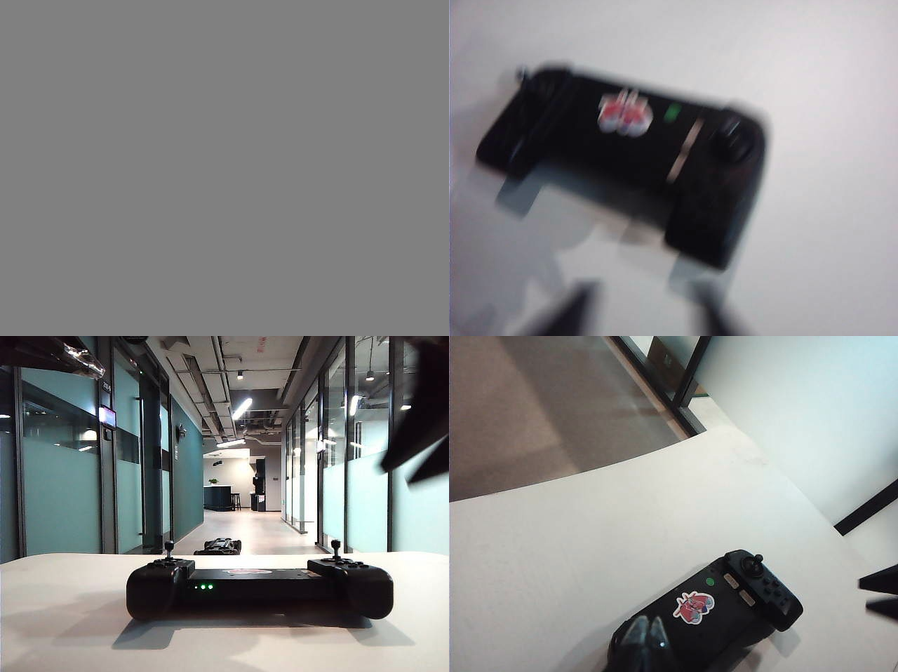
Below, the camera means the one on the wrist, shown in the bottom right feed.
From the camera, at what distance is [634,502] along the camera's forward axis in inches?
17.12

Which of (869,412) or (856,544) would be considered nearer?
(869,412)

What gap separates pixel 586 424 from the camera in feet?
5.14

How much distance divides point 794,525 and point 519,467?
112.3 cm

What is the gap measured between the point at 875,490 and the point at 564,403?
142.0 cm

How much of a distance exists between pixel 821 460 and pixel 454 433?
1433mm

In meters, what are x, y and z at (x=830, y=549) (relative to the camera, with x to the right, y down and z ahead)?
(0.252, 0.075, 0.536)

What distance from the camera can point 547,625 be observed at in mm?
304

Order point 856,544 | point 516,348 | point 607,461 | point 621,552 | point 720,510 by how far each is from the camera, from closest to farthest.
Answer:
1. point 621,552
2. point 720,510
3. point 856,544
4. point 607,461
5. point 516,348

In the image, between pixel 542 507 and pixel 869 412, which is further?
pixel 869 412

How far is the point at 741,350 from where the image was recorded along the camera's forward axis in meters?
1.41

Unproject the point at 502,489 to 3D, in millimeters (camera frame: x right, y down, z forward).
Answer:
(-658, -60, 1191)

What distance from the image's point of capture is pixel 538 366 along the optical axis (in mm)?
1679

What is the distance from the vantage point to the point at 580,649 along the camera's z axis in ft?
0.99

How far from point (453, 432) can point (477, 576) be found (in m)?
1.22

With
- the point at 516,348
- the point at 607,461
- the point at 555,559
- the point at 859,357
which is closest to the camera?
the point at 555,559

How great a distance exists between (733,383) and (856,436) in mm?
617

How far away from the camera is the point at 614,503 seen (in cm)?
42.1

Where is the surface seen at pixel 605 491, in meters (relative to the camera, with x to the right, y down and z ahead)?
(-0.099, -0.018, 0.427)

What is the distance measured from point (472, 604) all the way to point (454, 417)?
131.3 centimetres

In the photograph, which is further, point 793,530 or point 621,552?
point 793,530

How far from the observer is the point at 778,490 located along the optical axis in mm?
577

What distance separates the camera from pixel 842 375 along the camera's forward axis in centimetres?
109.3
